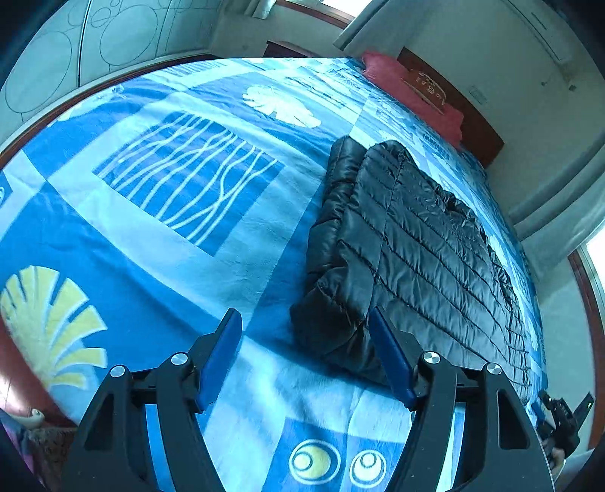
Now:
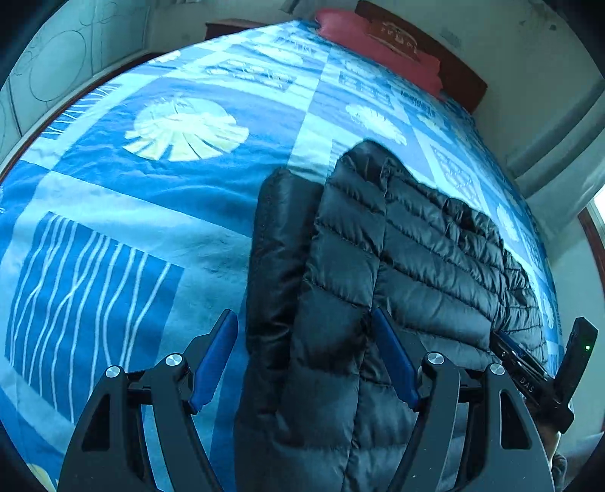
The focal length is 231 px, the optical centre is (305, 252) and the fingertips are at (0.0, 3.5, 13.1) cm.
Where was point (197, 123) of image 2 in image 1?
[289, 107]
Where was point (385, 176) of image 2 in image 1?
[400, 158]
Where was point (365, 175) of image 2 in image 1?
[390, 152]
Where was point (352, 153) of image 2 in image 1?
[384, 143]
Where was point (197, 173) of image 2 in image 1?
[293, 129]
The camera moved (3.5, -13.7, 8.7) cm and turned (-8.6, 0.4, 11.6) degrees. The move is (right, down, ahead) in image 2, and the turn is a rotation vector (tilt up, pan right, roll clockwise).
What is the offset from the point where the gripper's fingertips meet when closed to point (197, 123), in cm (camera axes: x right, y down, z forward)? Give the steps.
Match in image 1: (289, 107)
Lens distortion: too large to triangulate
Depth by eye ≈ 19.9 cm
Right of the camera ≈ -11.6 cm
Down from the camera ≈ -13.7 cm
From the fingertips = (right, down, depth) - fingertips = (-11.6, -13.7, 19.9) - (0.0, 3.5, 13.1) = (-11.6, -17.2, 6.8) cm
If I closed now, would that point be between the fingertips? no
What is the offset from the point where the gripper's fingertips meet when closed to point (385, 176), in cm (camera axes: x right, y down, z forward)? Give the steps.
Match in image 1: (400, 158)
Lens distortion: too large to triangulate
Depth by eye ≈ 17.7 cm
Right of the camera ≈ 6.6 cm
Down from the camera ≈ -6.4 cm
From the fingertips = (right, down, depth) - fingertips = (6.6, -6.4, 17.7) - (0.0, 3.5, 13.1) = (6.6, -9.9, 4.6) cm
If I closed now, would that point be between the fingertips? no
